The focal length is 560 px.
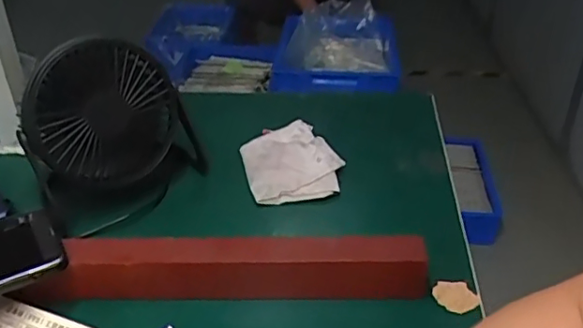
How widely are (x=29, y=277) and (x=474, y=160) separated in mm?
1481

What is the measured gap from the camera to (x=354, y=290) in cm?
39.7

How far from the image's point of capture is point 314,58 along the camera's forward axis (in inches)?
61.06

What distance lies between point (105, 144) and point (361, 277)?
24.7cm

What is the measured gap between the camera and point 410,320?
15.77 inches

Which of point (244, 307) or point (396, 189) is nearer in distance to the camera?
point (244, 307)

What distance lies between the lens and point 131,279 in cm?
40.2

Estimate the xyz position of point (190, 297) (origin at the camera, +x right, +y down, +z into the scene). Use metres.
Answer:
(-0.074, 0.098, 0.410)

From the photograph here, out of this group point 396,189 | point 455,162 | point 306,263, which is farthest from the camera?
point 455,162

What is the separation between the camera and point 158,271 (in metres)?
0.397

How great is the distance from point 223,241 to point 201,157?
162 mm

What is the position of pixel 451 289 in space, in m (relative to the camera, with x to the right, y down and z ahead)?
(0.115, 0.090, 0.404)

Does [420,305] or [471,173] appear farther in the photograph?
[471,173]

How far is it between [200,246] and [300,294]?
80 mm

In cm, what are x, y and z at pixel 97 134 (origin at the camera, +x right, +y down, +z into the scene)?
(-16.4, -2.5, 47.6)

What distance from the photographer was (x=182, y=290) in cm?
40.6

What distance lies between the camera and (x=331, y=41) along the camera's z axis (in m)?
1.498

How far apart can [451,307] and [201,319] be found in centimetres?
18.0

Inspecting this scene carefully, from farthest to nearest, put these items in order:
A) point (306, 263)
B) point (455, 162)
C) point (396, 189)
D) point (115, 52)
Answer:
1. point (455, 162)
2. point (396, 189)
3. point (115, 52)
4. point (306, 263)

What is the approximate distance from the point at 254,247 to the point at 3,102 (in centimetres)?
32.6

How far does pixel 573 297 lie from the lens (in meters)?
0.316

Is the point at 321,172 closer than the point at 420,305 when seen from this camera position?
No

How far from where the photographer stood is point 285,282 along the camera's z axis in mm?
395
